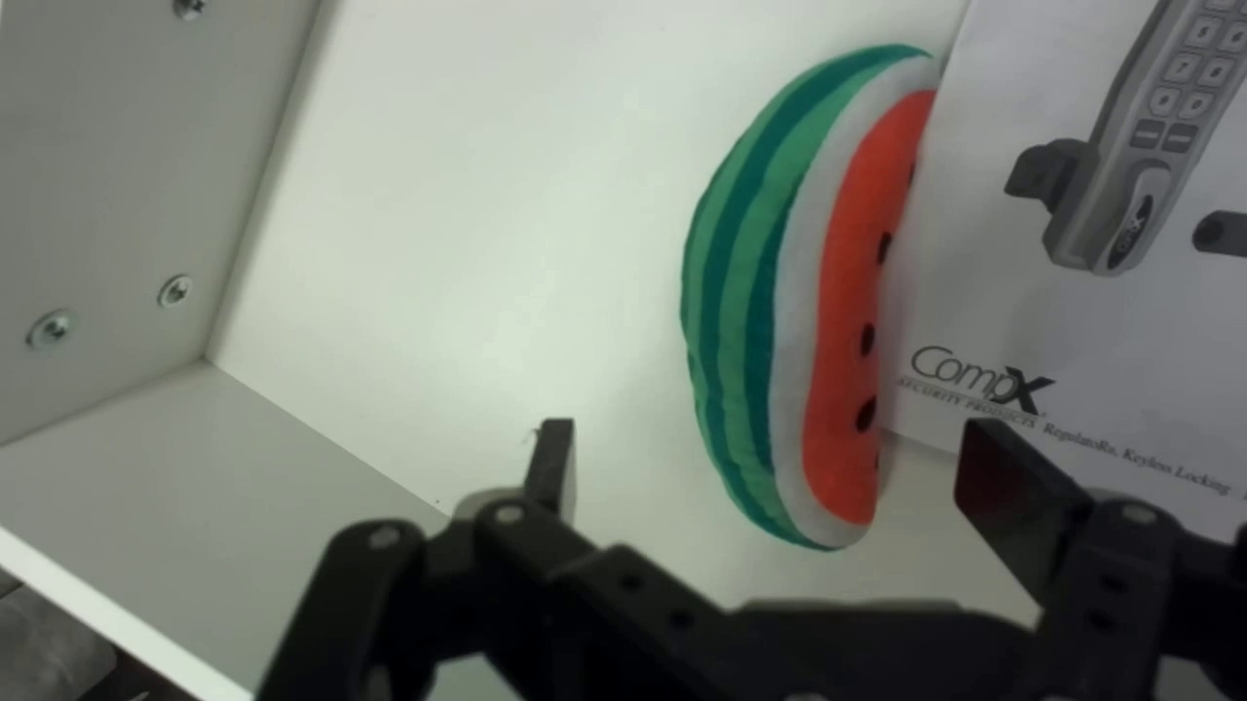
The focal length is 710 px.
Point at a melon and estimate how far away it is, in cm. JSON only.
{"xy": [770, 293], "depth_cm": 15.1}
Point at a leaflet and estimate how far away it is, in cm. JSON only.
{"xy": [1081, 302], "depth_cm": 18.6}
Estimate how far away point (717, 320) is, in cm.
16.5
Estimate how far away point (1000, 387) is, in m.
0.199
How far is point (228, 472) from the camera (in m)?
0.239
